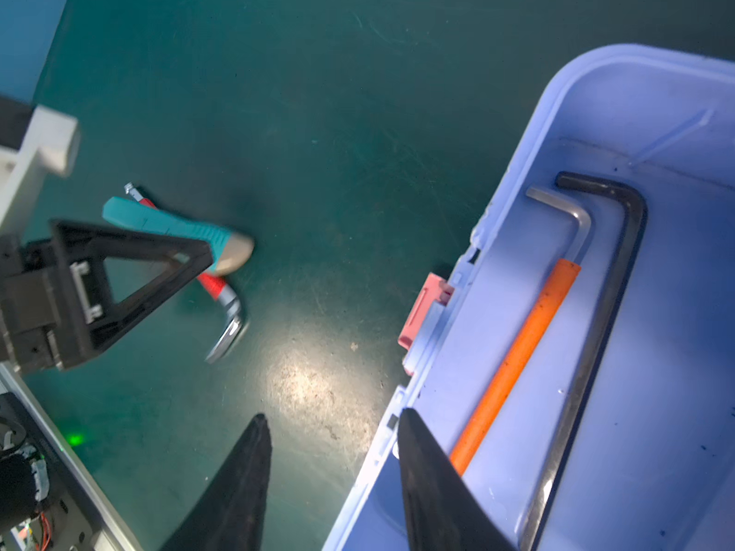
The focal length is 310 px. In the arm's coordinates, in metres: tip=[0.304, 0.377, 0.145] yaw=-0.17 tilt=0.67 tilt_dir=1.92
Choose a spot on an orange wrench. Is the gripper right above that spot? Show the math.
Orange wrench: at (516, 361)
Spot straight below the gripper: (391, 357)
Offset right in the picture ≈ 0.073 m
Offset up in the picture ≈ 0.003 m
Picture right, in the arm's axes = (cos(yaw), sin(yaw)) = (cos(-0.17), sin(-0.17)) = (0.986, -0.169)
Picture up, in the arm's axes = (-sin(yaw), cos(yaw)) = (0.169, 0.986)
Move = offset right × picture right + offset up × picture up = 0.073 × (0.986, -0.169) + 0.003 × (0.169, 0.986) = (0.072, -0.009) m
New position = tip + move = (0.304, 0.377) + (0.072, -0.009) = (0.376, 0.368) m
Distance to move = √(0.072² + (-0.009)²) = 0.073 m
Lined up (within 0.02 m)? 0.073 ≥ 0.02, so no
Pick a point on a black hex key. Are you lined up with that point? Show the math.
Black hex key: at (603, 303)
Spot straight below the gripper: (391, 357)
Offset right in the picture ≈ 0.118 m
Offset up in the picture ≈ 0.034 m
Picture right, in the arm's axes = (cos(yaw), sin(yaw)) = (cos(-0.17), sin(-0.17)) = (0.986, -0.169)
Picture up, in the arm's axes = (-sin(yaw), cos(yaw)) = (0.169, 0.986)
Move = offset right × picture right + offset up × picture up = 0.118 × (0.986, -0.169) + 0.034 × (0.169, 0.986) = (0.122, 0.014) m
New position = tip + move = (0.304, 0.377) + (0.122, 0.014) = (0.426, 0.391) m
Distance to move = √(0.122² + 0.014²) = 0.123 m
Lined up (within 0.02 m)? 0.123 ≥ 0.02, so no
